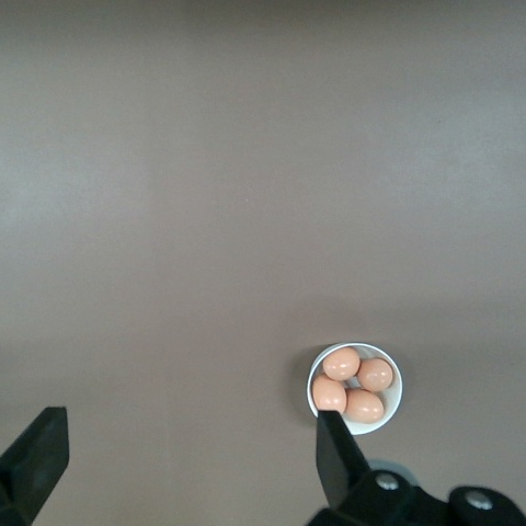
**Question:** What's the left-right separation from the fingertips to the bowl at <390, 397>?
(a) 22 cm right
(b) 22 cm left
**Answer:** (a)

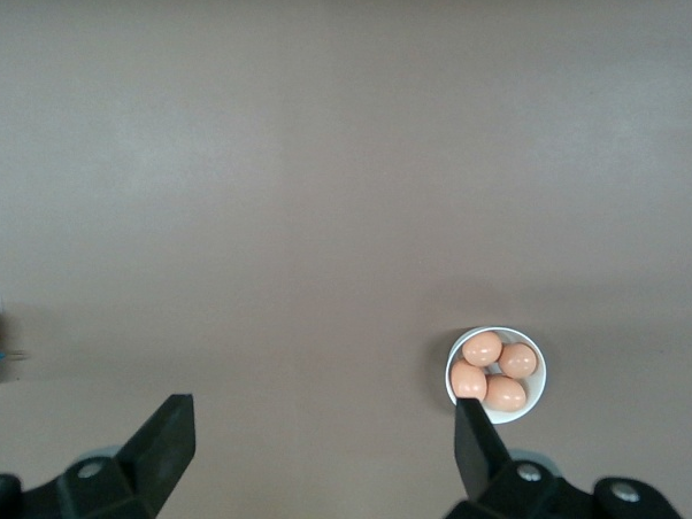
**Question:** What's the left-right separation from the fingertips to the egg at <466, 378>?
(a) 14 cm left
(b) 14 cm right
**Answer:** (b)

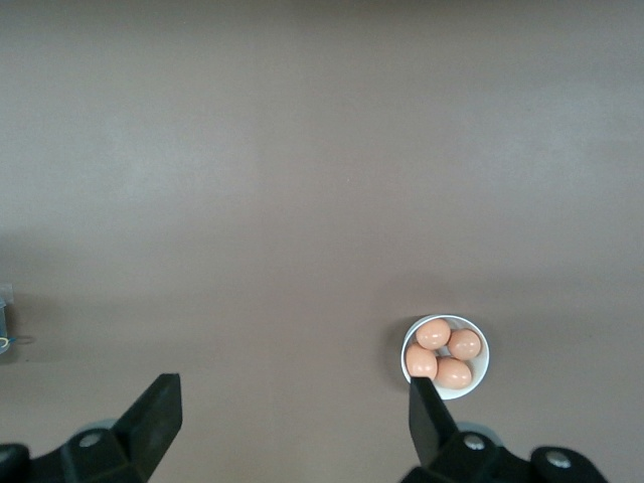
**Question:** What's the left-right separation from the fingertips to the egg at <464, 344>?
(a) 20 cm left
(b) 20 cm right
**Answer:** (b)

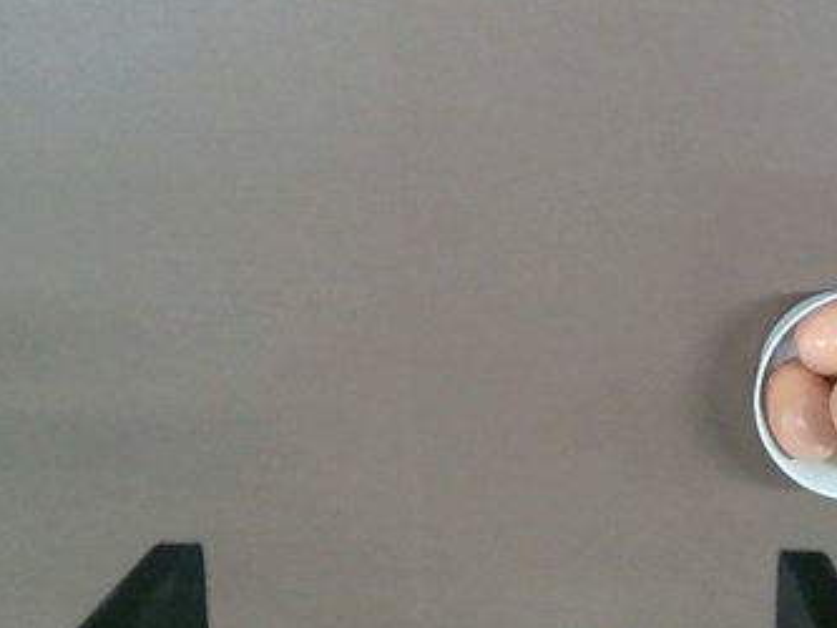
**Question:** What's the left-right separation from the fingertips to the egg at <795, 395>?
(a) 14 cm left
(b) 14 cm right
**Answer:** (b)

